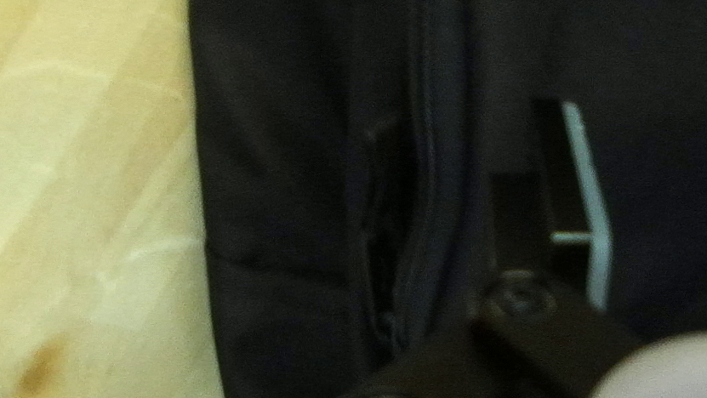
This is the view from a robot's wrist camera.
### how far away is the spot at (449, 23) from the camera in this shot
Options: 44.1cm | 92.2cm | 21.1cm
21.1cm

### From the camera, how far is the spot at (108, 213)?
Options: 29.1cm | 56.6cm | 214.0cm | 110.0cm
29.1cm

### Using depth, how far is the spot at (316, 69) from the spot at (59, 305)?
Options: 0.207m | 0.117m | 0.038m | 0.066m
0.117m

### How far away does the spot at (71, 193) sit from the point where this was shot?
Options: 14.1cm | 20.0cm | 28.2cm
28.2cm

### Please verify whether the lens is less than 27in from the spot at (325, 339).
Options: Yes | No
Yes

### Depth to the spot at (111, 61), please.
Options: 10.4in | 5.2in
10.4in

